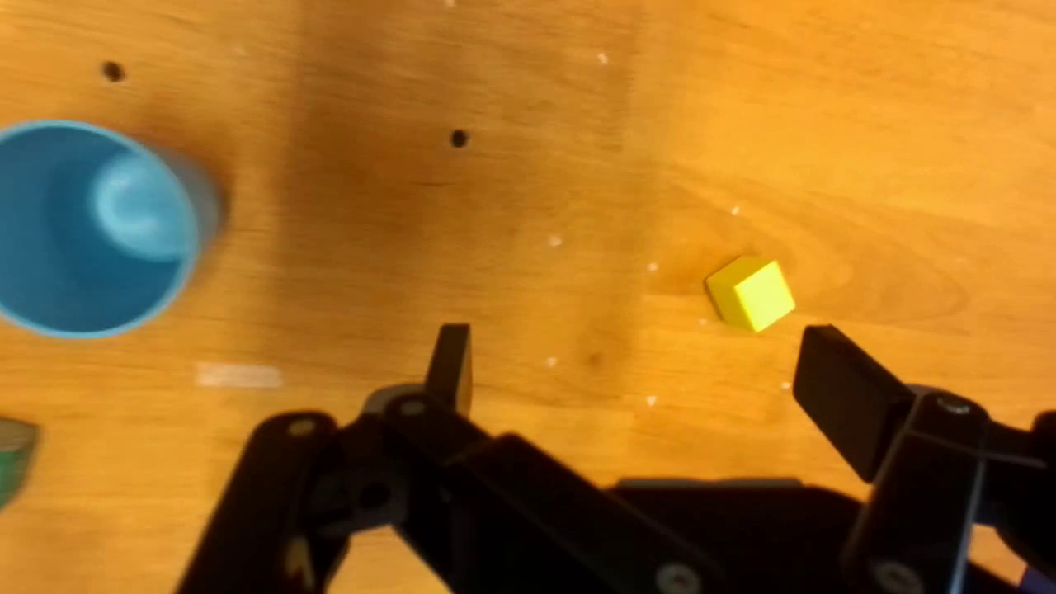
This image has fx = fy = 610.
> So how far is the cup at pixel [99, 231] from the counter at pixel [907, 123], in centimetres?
Approximately 42.9 cm
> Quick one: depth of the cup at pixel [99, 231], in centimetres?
Approximately 27.0 cm
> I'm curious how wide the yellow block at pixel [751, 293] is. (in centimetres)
Approximately 4.2 cm
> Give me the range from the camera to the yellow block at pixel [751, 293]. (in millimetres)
Approximately 336 mm
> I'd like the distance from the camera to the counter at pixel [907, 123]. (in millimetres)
Approximately 356 mm
